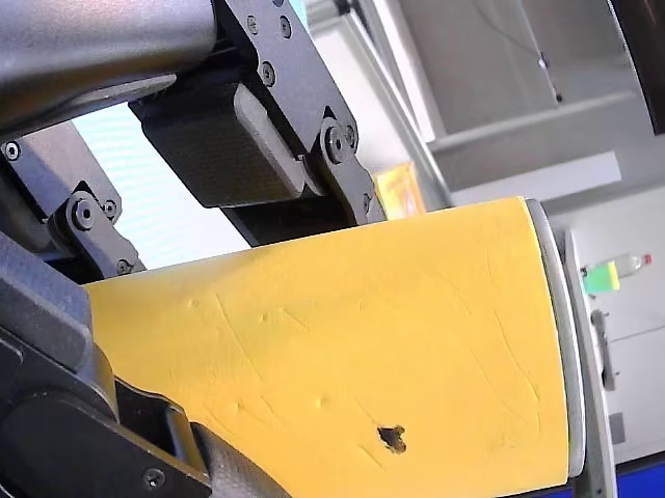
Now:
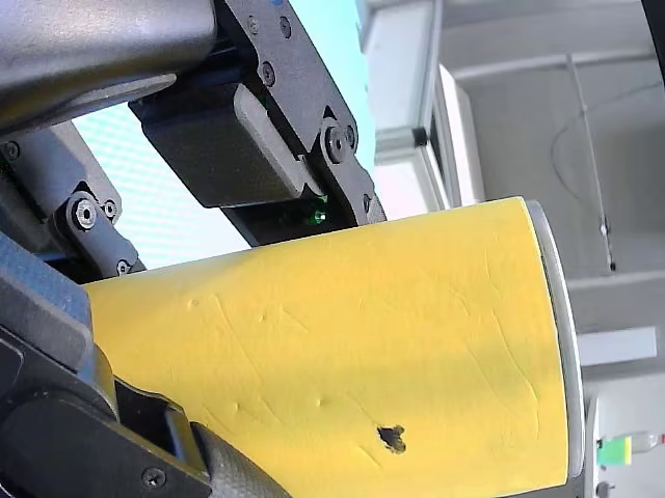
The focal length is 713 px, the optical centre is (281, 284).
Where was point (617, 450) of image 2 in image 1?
[603, 277]
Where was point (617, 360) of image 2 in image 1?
[583, 188]
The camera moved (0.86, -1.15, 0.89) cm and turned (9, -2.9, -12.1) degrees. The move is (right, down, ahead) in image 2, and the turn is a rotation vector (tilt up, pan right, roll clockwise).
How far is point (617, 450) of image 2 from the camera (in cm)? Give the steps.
Match in image 1: (603, 277)
Lens distortion: too large to triangulate
Depth by eye ≈ 158.3 cm
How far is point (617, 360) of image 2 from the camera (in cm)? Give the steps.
Match in image 1: (583, 188)
Lens distortion: too large to triangulate
Depth by eye ≈ 240.0 cm
